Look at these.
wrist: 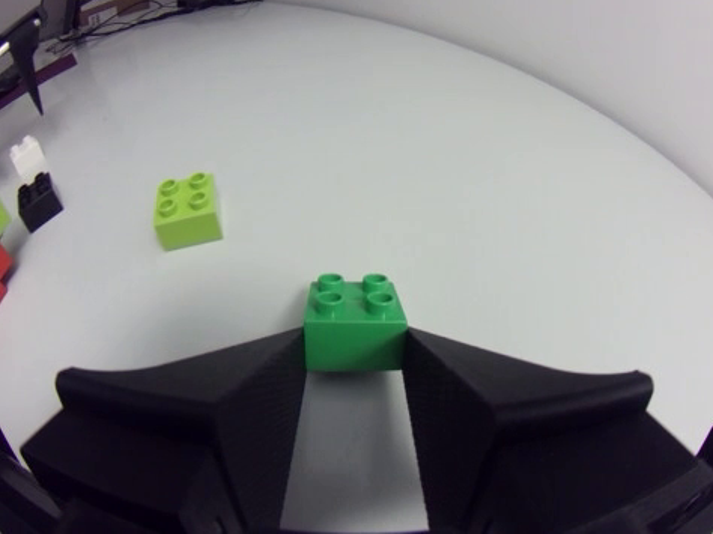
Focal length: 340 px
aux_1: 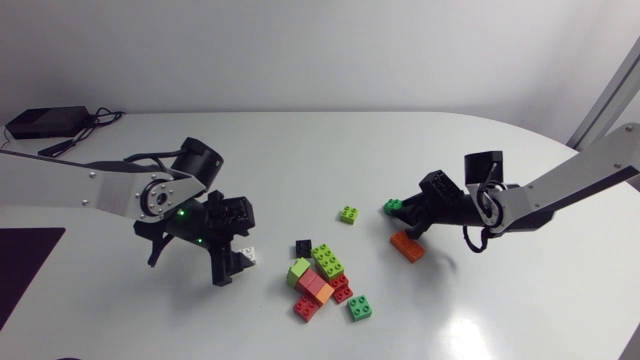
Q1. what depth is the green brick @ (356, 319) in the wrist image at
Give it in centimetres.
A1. 10.5

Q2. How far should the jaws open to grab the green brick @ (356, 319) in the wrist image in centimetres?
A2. 3.2

